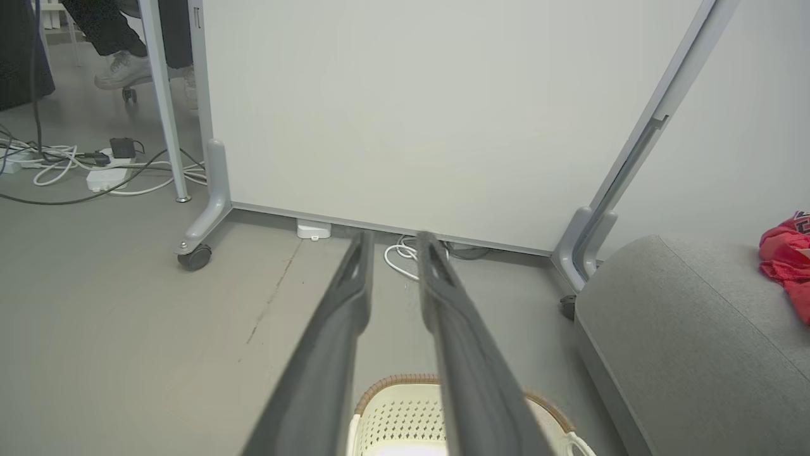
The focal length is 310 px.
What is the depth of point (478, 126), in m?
0.701
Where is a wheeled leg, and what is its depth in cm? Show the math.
Position in the image: (192, 252)
Opposite edges: (191, 268), (225, 158)
Size in the image = sqrt((225 - 191)^2 + (268 - 158)^2) = 115 px
True size: about 26.7 cm
Depth = focal length * true size / size in the image = 310 * 26.7 / 115 = 72.0 cm
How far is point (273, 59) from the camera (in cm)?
62.3
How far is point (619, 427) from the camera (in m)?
0.493
